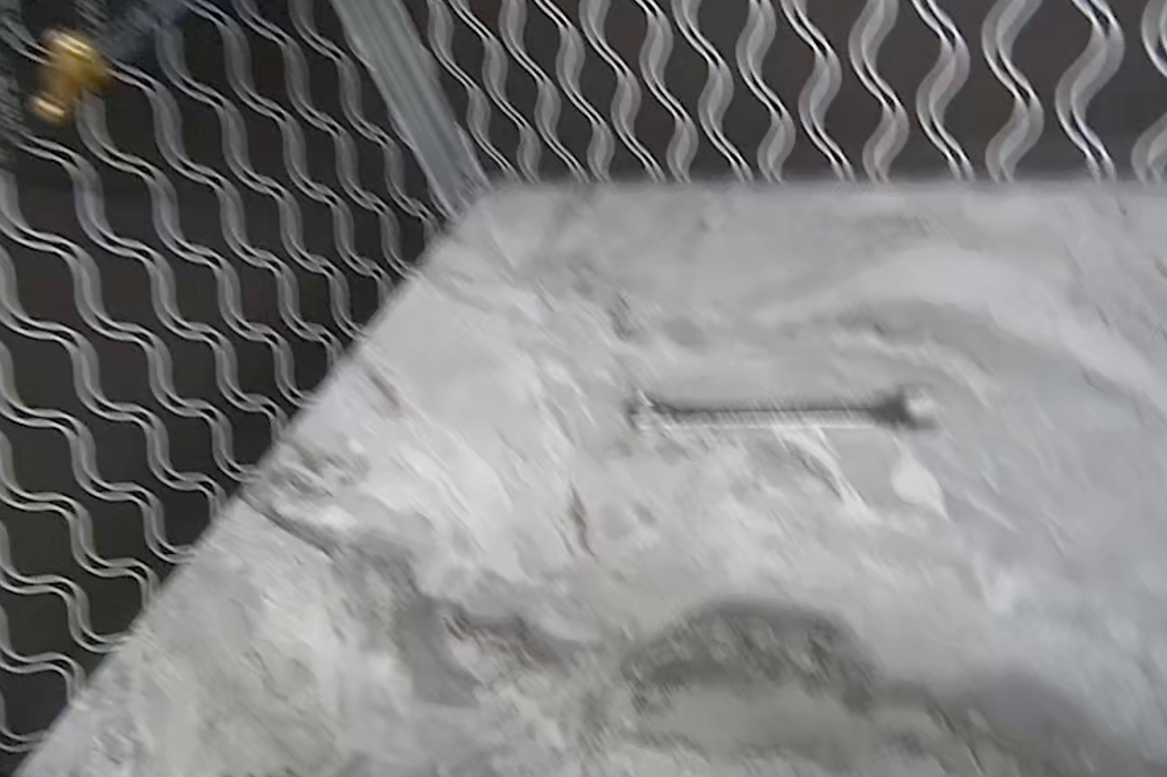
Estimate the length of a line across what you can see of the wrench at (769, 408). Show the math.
Real span ≈ 17.6 cm
Edge pixels: (629, 408), (933, 408)
Span in the image = 933 - 629 = 304 px
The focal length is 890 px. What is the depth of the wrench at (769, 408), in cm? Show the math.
Depth = focal length × real span / span in the image = 890 × 17.6 / 304 = 51.5 cm
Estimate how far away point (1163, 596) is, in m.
0.367
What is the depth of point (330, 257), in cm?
79.9
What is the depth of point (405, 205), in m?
0.860
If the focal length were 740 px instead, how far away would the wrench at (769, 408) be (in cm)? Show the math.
Depth = focal length × real span / span in the image = 740 × 17.6 / 304 = 42.8 cm
